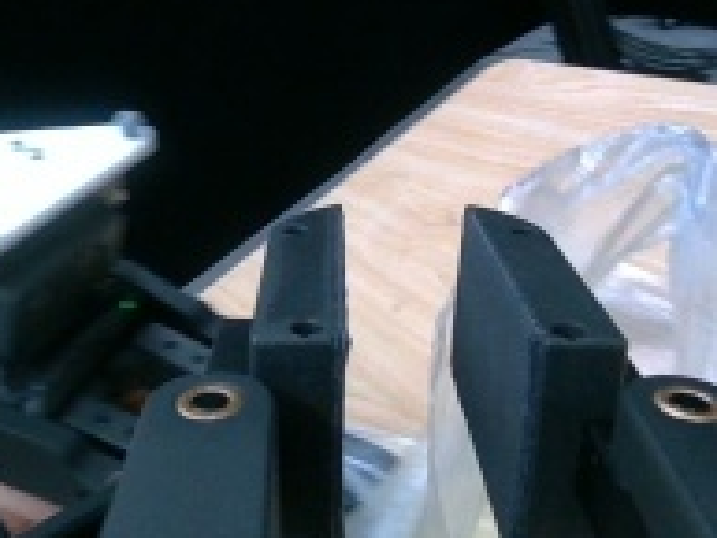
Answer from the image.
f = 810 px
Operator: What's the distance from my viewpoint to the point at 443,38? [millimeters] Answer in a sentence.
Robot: The distance between the lens and the point at 443,38 is 1511 millimeters.
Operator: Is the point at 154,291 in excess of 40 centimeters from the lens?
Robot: no
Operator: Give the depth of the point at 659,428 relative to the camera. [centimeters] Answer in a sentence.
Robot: In this image, the depth of the point at 659,428 is roughly 6.9 centimeters.
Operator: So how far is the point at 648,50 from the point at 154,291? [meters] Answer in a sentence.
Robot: Measured point to point, the point at 648,50 and the point at 154,291 are 1.665 meters apart.
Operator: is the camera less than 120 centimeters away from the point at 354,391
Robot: yes
